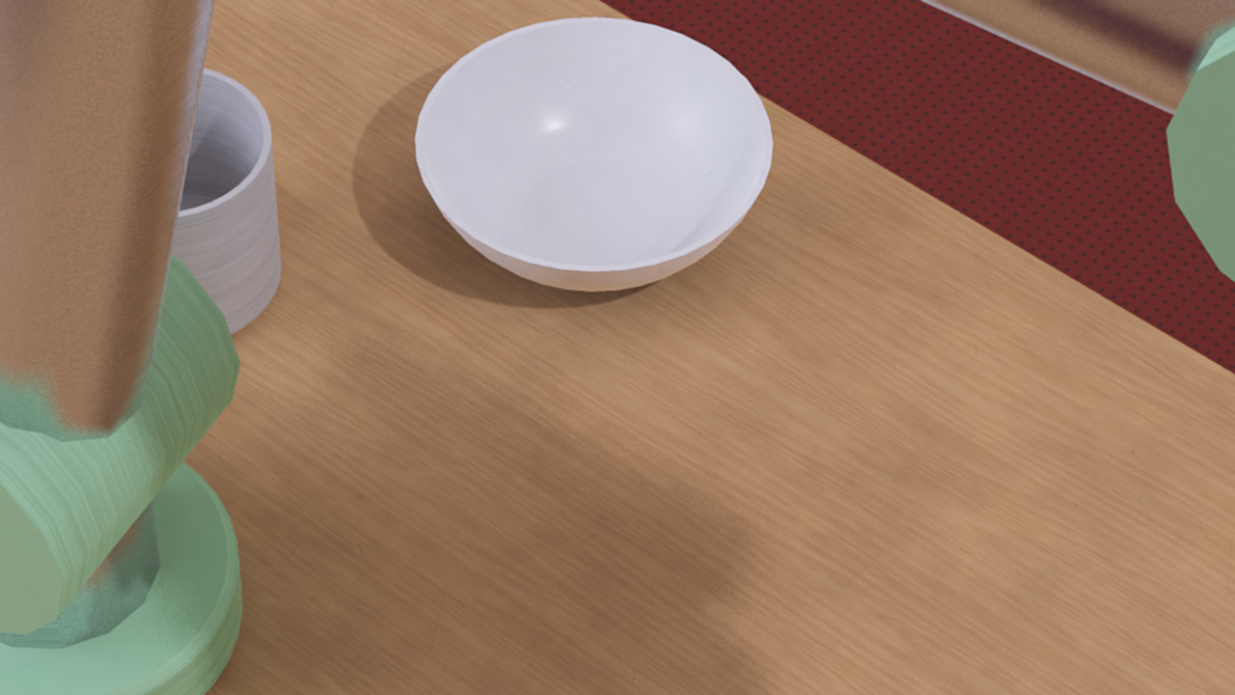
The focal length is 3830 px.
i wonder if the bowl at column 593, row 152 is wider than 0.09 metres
Yes.
